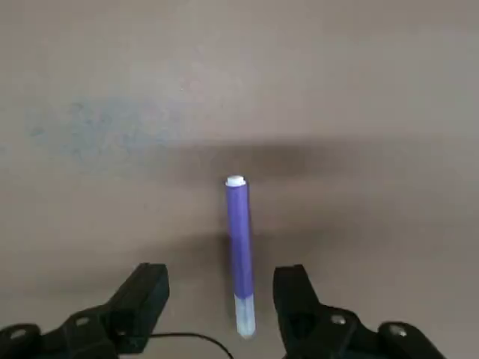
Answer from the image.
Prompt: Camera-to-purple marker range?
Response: 226 mm

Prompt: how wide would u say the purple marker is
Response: 16 mm

